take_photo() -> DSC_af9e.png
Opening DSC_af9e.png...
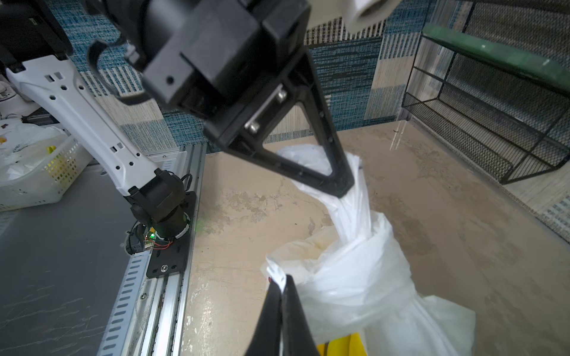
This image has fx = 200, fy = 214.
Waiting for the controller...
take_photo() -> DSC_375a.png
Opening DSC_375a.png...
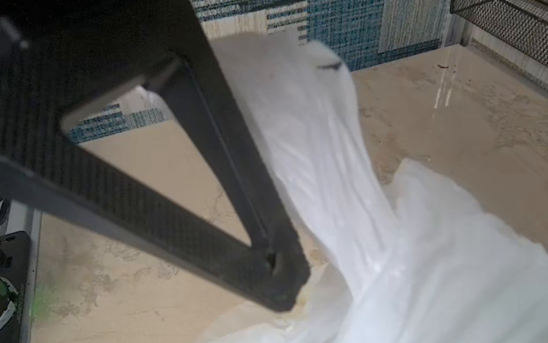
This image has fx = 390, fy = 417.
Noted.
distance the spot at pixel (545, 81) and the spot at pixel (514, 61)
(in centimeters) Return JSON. {"result_cm": 6.8}
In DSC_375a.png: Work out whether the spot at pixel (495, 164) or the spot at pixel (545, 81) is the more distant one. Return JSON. {"result": "spot at pixel (545, 81)"}
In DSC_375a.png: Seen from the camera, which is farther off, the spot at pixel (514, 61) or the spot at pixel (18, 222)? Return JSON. {"result": "spot at pixel (514, 61)"}
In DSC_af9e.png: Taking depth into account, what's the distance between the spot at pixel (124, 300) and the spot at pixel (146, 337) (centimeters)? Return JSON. {"result_cm": 8.4}
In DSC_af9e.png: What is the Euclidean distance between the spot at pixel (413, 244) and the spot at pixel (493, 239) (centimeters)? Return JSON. {"result_cm": 15.7}
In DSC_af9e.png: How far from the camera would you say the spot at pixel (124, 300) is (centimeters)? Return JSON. {"result_cm": 36.3}
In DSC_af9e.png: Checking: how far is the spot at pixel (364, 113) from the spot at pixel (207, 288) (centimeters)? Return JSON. {"result_cm": 70.4}
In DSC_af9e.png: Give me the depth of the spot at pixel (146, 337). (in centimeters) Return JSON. {"result_cm": 32.5}
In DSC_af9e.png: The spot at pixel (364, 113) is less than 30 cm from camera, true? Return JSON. {"result": false}
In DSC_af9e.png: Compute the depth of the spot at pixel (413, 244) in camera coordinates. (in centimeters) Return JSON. {"result_cm": 40.2}
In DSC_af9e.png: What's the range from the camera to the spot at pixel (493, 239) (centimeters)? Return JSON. {"result_cm": 39.8}
